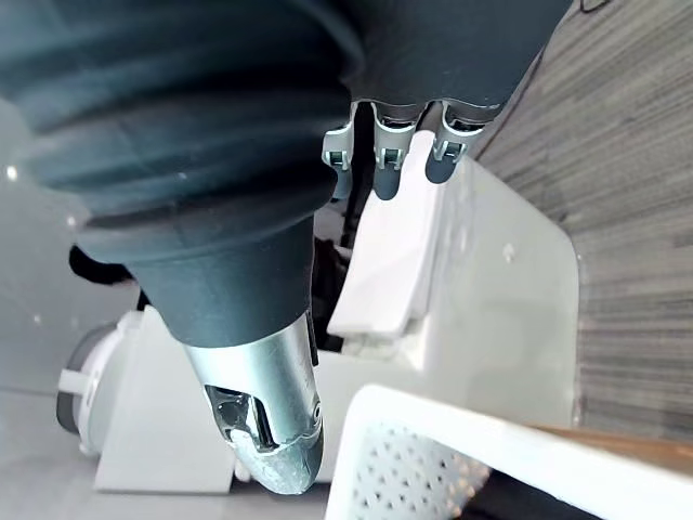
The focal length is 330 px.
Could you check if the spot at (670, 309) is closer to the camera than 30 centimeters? no
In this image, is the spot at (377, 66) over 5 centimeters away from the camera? yes
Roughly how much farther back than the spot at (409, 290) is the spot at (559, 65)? 39.6 centimeters
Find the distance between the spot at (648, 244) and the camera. 59.1 centimeters
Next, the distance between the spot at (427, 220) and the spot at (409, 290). 12.1 centimeters
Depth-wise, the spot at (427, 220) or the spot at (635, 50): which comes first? the spot at (427, 220)
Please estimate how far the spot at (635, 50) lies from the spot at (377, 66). 99.3 centimeters
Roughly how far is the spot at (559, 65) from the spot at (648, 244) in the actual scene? 60.1 centimeters
